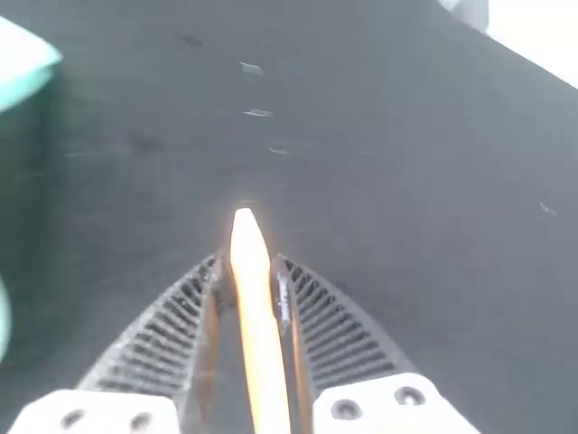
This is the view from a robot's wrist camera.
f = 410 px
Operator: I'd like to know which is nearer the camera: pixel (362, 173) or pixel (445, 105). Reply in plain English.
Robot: Weighing pixel (362, 173) against pixel (445, 105) for camera distance, the nearer is pixel (362, 173).
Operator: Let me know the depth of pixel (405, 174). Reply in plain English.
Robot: In this image, the depth of pixel (405, 174) is roughly 28.9 cm.
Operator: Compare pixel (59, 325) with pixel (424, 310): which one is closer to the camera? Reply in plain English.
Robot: Between pixel (59, 325) and pixel (424, 310), the one more in the foreground is pixel (59, 325).
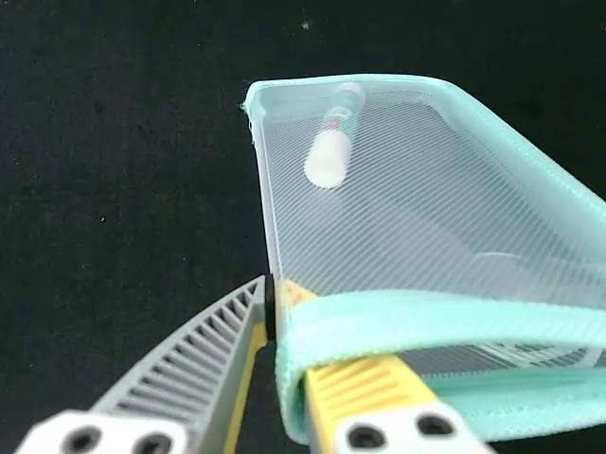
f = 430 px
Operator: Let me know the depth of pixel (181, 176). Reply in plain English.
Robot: In this image, the depth of pixel (181, 176) is roughly 27.5 cm.
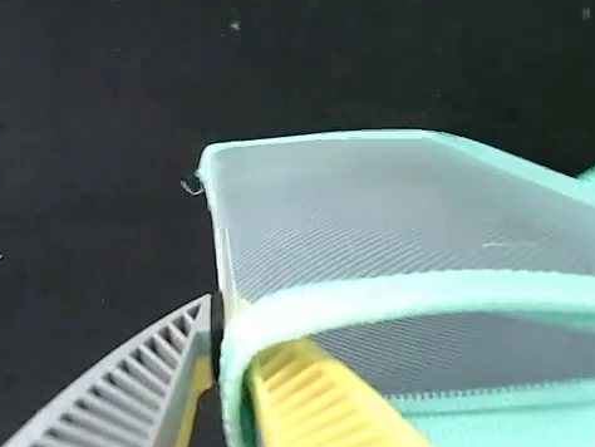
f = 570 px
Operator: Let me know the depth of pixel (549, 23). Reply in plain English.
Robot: In this image, the depth of pixel (549, 23) is roughly 33.8 cm.
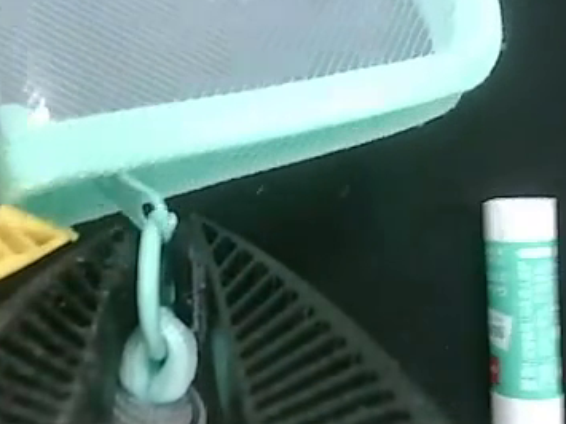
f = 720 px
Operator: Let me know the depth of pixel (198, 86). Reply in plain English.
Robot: In this image, the depth of pixel (198, 86) is roughly 18.8 cm.
